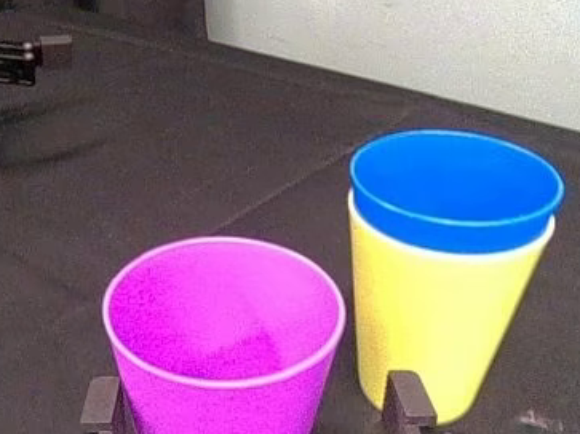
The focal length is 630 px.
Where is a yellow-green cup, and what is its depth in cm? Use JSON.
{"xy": [438, 316], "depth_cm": 19.5}
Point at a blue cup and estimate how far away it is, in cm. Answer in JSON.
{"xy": [454, 187], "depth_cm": 23.1}
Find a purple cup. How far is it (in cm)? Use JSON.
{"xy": [229, 385], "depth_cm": 14.0}
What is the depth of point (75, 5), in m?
0.89
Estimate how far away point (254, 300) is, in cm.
19.9
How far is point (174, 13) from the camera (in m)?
0.89
